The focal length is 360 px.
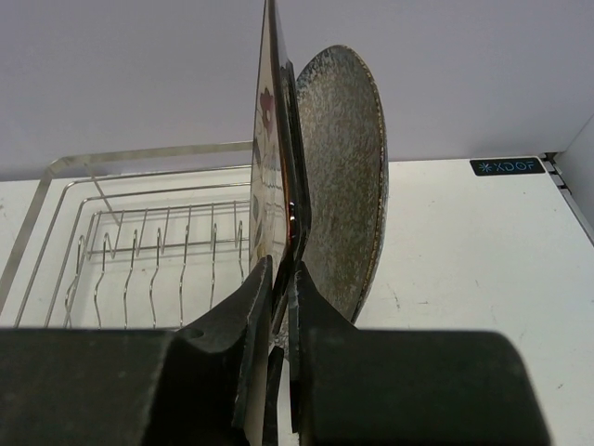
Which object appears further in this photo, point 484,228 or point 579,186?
point 579,186

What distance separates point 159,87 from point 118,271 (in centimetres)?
23.8

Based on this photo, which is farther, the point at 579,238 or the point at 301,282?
the point at 579,238

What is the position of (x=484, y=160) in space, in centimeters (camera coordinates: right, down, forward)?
(29.6, -10.7, 56.9)

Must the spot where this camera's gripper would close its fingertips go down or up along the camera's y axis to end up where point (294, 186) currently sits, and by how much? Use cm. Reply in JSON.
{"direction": "up", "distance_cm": 3.2}

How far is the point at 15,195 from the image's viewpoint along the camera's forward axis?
53.5 centimetres

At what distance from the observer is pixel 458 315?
42.7 centimetres

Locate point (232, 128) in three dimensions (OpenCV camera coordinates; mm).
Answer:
(-91, -141, 513)

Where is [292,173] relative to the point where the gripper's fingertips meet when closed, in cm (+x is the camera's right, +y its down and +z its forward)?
(0.5, -3.7, -1.6)

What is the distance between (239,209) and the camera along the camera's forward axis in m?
0.515

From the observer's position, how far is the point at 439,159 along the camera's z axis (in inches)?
22.64

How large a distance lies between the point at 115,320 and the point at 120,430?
452mm

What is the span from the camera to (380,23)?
1.315ft

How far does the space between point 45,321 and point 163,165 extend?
10.38 inches

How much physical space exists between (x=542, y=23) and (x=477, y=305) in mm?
333

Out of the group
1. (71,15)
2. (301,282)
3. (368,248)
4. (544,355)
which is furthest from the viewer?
(544,355)

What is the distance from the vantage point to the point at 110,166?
56.0 centimetres

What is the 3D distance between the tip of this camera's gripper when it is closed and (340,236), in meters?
0.134

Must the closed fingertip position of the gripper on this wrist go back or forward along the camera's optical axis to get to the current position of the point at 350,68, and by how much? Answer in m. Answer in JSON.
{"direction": "forward", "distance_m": 0.119}

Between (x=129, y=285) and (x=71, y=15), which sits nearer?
(x=71, y=15)

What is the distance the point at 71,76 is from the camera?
0.431 meters

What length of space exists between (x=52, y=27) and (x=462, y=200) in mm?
548

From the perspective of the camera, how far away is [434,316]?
0.427 metres

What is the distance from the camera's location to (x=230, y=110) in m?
0.486

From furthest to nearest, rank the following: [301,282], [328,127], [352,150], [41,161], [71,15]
1. [41,161]
2. [71,15]
3. [328,127]
4. [352,150]
5. [301,282]

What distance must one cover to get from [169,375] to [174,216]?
496 millimetres

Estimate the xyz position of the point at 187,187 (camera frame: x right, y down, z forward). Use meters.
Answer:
(-0.164, -0.061, 0.542)
